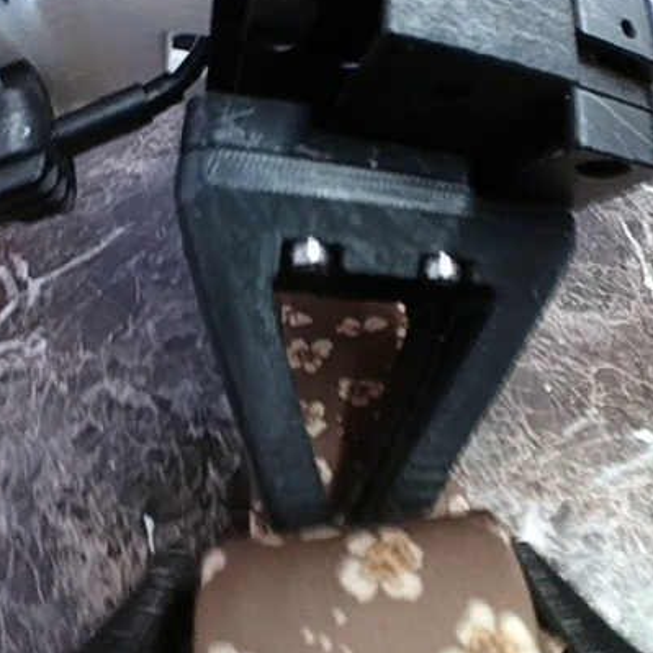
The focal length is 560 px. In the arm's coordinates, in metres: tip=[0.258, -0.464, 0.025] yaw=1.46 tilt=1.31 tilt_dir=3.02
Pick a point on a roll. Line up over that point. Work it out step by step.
Roll: at (360, 604)
Spot straight below the gripper: (349, 601)
Gap right in the image ≈ 0.000 m
Gap up in the image ≈ -0.016 m
Image right, in the arm's axes = (cos(yaw), sin(yaw)) = (cos(1.46), sin(1.46)) = (0.111, 0.994)
Image up, in the arm's axes = (-sin(yaw), cos(yaw)) = (-0.994, 0.111)
Move = gap right × image right + gap up × image up = 0.000 × (0.111, 0.994) + (-0.016) × (-0.994, 0.111) = (0.016, -0.002) m
Goal = tip + move = (0.258, -0.464) + (0.016, -0.002) = (0.274, -0.466) m
Distance to move = √(0.016² + (-0.002)²) = 0.016 m
Lined up before the move (within 0.02 m)? 0.016 < 0.02, so yes
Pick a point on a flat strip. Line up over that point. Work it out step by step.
Flat strip: at (333, 365)
Spot straight below the gripper: (349, 601)
Gap right in the image ≈ -0.003 m
Gap up in the image ≈ 0.057 m
Image right, in the arm's axes = (cos(yaw), sin(yaw)) = (cos(1.46), sin(1.46)) = (0.111, 0.994)
Image up, in the arm's axes = (-sin(yaw), cos(yaw)) = (-0.994, 0.111)
Move = gap right × image right + gap up × image up = -0.003 × (0.111, 0.994) + 0.057 × (-0.994, 0.111) = (-0.057, 0.003) m
Goal = tip + move = (0.258, -0.464) + (-0.057, 0.003) = (0.201, -0.461) m
Distance to move = √((-0.057)² + 0.003²) = 0.057 m
Lined up before the move (within 0.02 m)? 0.057 ≥ 0.02, so no
